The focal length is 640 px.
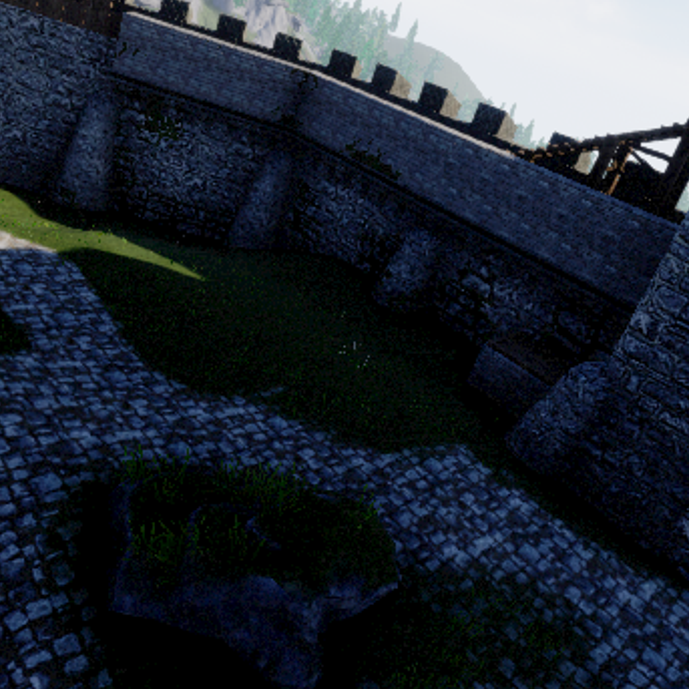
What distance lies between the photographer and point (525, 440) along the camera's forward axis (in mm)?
18059

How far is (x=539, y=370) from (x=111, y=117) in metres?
20.7

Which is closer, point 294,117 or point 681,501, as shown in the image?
point 681,501

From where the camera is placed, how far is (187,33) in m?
25.2

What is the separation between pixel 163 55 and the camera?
25.6 m

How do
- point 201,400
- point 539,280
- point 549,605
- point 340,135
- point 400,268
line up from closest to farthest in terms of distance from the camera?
point 549,605, point 201,400, point 539,280, point 400,268, point 340,135

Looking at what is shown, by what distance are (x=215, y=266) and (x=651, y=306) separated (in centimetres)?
1436

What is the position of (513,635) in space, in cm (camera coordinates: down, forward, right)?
(526, 1316, 311)

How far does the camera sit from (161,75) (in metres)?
26.0

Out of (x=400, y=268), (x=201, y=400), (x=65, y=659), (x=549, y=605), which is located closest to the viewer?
(x=65, y=659)

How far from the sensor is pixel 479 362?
2084 cm

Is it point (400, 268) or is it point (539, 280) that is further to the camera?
point (400, 268)

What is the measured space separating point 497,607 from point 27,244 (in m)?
16.1

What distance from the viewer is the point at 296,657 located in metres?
10.00

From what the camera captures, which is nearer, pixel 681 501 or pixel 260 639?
pixel 260 639

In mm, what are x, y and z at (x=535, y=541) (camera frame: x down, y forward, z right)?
(4210, 15384, 4210)

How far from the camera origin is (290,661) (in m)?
9.95

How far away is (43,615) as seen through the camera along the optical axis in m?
9.83

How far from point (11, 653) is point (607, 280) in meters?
17.3

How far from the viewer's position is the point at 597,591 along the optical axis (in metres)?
14.8

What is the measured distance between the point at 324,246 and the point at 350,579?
18.7 meters

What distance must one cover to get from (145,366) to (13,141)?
1860 cm

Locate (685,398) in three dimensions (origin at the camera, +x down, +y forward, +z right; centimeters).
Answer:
(114, 1594, 806)
